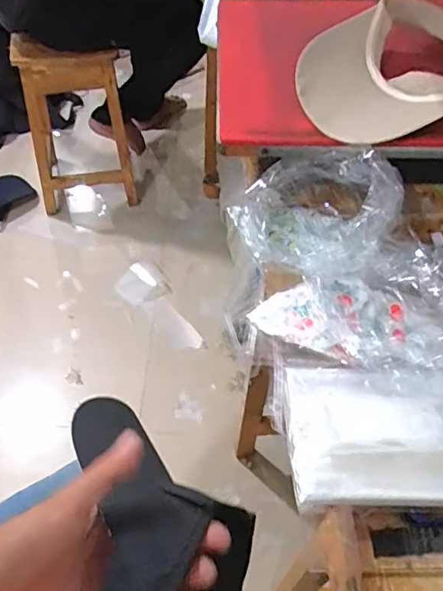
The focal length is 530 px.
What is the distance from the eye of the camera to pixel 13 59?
5.107ft

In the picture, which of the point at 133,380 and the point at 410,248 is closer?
the point at 410,248

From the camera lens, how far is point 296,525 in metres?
1.23

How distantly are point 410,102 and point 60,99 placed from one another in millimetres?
1795

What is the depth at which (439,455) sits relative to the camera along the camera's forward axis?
51.2cm

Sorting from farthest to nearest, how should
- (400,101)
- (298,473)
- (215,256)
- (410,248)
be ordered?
(215,256)
(400,101)
(410,248)
(298,473)

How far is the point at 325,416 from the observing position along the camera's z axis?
520 millimetres

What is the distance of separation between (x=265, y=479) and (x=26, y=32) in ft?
4.70

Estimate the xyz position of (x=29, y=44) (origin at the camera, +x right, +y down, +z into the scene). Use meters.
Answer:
(-0.547, -0.701, 1.550)

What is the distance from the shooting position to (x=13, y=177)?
1930 millimetres

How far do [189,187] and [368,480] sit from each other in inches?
67.52

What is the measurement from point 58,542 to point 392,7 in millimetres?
780

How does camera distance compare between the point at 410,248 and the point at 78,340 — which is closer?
the point at 410,248

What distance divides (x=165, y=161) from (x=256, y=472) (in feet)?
4.12

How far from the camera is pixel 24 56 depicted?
5.119 feet

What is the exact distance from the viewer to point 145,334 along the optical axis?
1.57 metres

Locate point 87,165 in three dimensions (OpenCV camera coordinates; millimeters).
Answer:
(-534, -502, 2132)

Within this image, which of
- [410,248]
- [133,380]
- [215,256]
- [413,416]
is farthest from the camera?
[215,256]

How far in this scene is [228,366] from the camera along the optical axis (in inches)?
56.18

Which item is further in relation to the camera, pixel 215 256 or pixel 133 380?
pixel 215 256

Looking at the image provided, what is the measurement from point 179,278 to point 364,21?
3.373 feet

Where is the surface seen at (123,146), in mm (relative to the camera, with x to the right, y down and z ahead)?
(-366, -534, 1997)

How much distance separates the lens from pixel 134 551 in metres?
0.30
